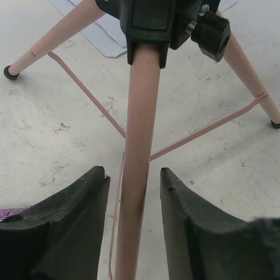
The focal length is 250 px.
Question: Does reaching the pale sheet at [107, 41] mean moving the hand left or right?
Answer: left

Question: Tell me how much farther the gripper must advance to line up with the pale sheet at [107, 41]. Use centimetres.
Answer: approx. 31.8 cm

